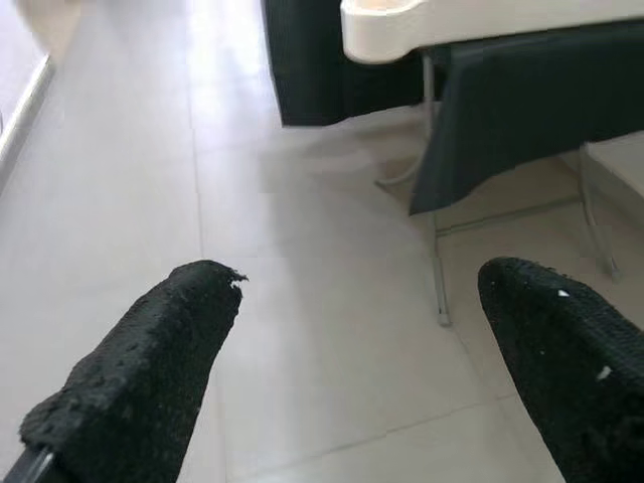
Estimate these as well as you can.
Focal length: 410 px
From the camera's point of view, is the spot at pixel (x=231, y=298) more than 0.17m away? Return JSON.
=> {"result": false}
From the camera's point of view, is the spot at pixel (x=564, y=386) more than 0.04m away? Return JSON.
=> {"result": true}
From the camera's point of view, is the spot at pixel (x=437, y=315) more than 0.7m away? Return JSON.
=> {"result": true}
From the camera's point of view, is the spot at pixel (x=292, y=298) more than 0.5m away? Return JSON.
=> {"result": true}
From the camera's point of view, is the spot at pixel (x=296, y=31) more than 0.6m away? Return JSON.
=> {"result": true}
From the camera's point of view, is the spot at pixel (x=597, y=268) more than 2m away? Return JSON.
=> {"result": false}
